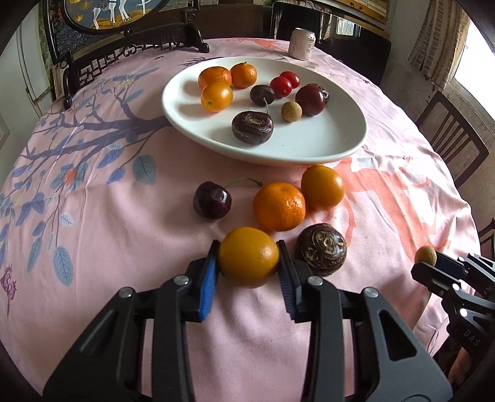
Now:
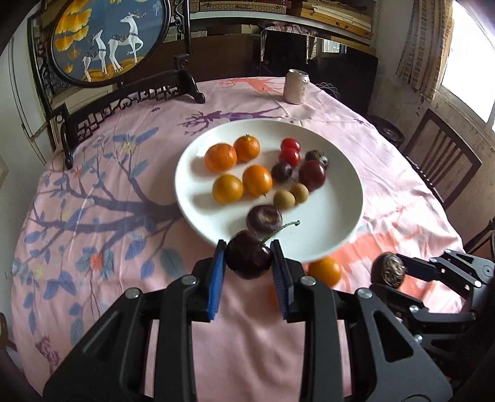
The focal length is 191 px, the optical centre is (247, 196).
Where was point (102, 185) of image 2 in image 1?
[94, 113]
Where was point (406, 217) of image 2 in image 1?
[413, 167]
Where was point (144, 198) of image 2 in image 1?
[131, 116]
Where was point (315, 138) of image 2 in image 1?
[316, 76]
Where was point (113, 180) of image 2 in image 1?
[106, 108]
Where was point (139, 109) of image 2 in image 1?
[143, 58]
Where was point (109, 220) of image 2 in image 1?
[93, 138]
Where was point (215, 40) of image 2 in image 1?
[226, 9]
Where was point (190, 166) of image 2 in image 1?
[182, 86]
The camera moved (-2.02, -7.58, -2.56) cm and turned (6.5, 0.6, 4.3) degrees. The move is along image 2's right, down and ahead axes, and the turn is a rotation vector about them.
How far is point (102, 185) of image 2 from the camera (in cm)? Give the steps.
In image 1: (94, 113)
Lens distortion: too large to triangulate
Depth ≈ 25.8 cm
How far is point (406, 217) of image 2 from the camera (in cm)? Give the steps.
In image 1: (413, 167)
Lens distortion: too large to triangulate
Depth ≈ 23.8 cm
